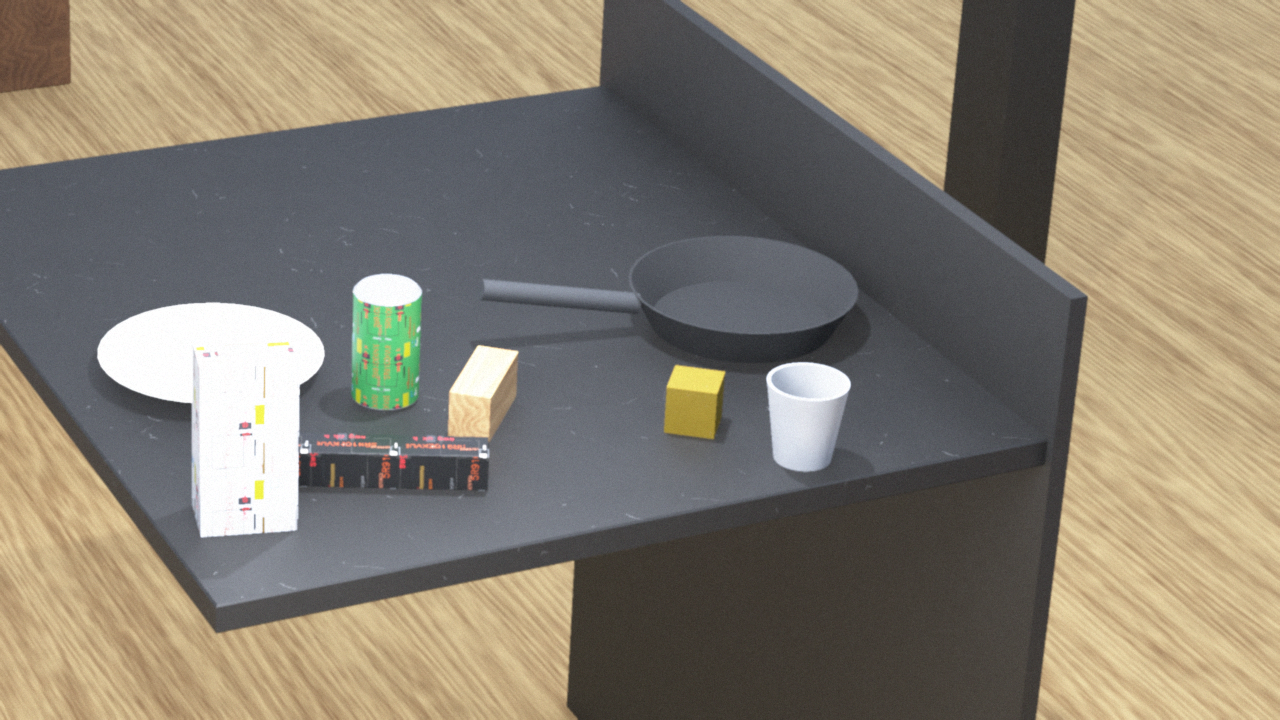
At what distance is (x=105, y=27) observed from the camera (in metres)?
6.74

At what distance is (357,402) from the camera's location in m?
3.42

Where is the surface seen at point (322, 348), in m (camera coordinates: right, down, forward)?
(-0.319, -0.012, 3.492)

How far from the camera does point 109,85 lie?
21.262ft

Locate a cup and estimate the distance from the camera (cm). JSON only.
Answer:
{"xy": [805, 414], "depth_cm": 331.7}

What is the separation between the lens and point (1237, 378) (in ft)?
18.46

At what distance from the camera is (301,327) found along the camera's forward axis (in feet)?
11.59

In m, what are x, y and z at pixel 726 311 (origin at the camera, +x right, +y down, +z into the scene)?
(0.091, -0.051, 3.658)

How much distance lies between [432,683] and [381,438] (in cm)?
141.6

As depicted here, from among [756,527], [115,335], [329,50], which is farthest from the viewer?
[329,50]

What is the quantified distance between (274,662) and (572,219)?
1.08 metres

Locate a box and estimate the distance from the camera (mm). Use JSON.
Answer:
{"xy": [245, 434], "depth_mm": 3139}

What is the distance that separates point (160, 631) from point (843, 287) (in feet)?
4.79

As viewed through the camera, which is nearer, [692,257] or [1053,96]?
[692,257]

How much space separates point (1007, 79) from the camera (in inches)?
211.69

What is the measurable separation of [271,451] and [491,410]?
284mm

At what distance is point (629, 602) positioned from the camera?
4393mm

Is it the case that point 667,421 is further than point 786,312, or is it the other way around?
point 786,312

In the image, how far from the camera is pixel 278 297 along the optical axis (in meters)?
3.64
